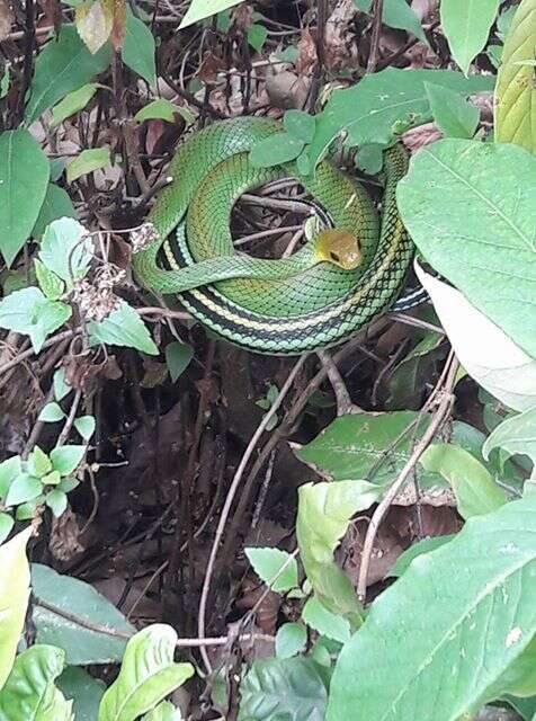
**Question:** Edge to edge, how wide is the thin twig @ (x=231, y=501)?
**Answer:** about 0.6 cm

**Question:** Which has the larger distance to the camera, the green leaf @ (x=385, y=106) or the thin twig @ (x=231, y=501)?
**Answer:** the thin twig

